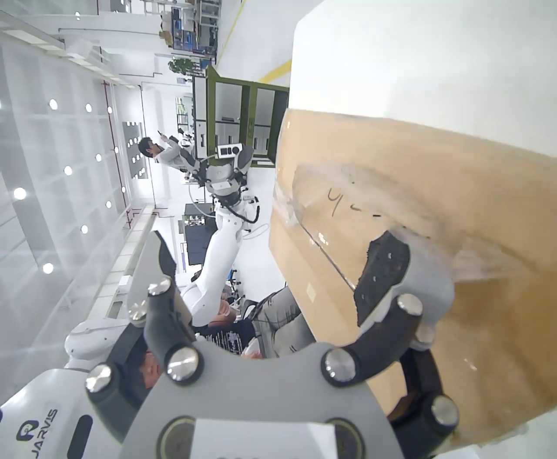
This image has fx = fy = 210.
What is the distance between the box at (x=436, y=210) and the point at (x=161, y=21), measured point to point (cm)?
739.7 centimetres.
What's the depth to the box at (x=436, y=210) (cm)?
10.5 centimetres.
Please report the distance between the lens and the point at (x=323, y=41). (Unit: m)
0.428 metres.
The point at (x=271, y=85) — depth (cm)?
159.1 centimetres.
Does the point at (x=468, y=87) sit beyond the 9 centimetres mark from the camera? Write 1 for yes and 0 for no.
1
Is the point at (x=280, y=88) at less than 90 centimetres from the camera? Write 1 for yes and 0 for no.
0
